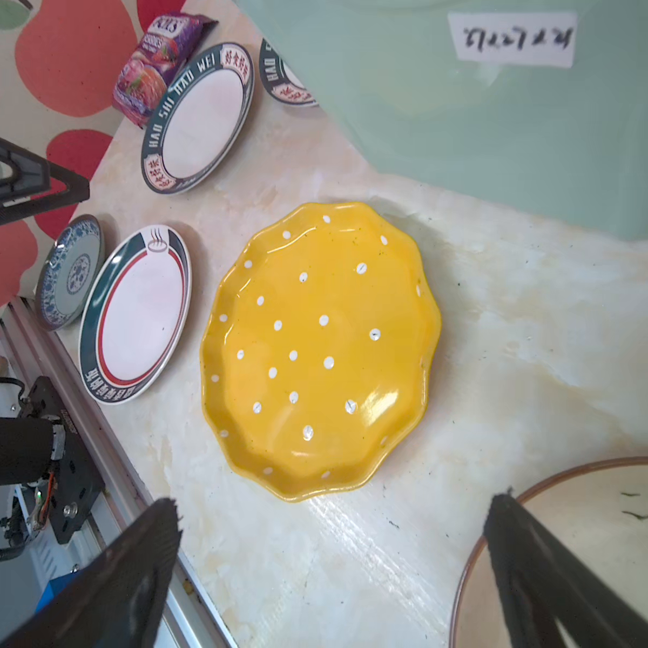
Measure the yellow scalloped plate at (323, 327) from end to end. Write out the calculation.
Real size: about 19.1 cm
Edges: (236, 471), (403, 233)
Apparent size = sqrt((403 - 236)^2 + (471 - 233)^2) = 291 px
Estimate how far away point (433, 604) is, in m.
0.196
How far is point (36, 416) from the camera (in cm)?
43.6
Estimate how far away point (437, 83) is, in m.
0.154
